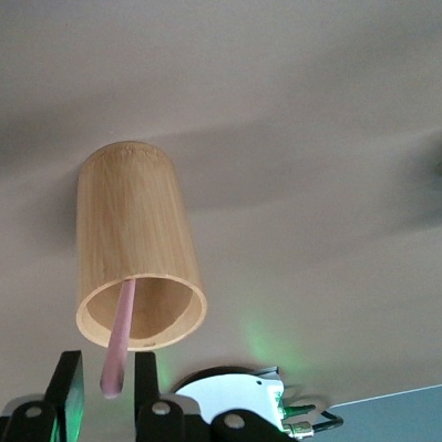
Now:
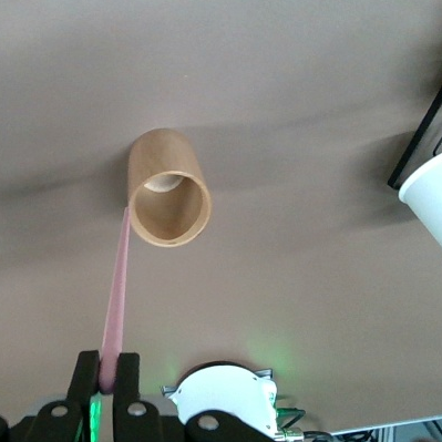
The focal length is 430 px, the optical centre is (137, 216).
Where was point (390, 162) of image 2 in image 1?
out of view
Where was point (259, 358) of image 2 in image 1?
[263, 358]
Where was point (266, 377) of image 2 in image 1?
[271, 374]
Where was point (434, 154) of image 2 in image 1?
out of view
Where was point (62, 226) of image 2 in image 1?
[1, 267]
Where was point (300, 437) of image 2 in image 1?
[310, 432]
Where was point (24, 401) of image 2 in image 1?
hidden
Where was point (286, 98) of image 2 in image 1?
[316, 80]
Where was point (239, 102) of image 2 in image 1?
[242, 93]
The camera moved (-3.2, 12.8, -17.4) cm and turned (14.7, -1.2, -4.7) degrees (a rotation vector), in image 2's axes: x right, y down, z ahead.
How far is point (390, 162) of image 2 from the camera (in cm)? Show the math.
In image 1: out of view, so can't triangulate
Estimated depth ≈ 52.6 cm
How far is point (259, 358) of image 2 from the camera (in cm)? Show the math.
In image 1: (263, 358)
Lens distortion: small
Without the rotation = (263, 358) rotated by (-14.7, 1.2, 4.7) degrees = (272, 509)
Parallax in y = 509 - 358 = 151 px
Pixels from centre = 509 - 216 = 293 px
Depth = (focal length × move down - pixels from centre × move ahead) / parallax = (430 × 12.8 - 293 × (-17.4)) / 151 = (5504 - (-5098.2)) / 151 = 10602.2 / 151 = 70.2 cm
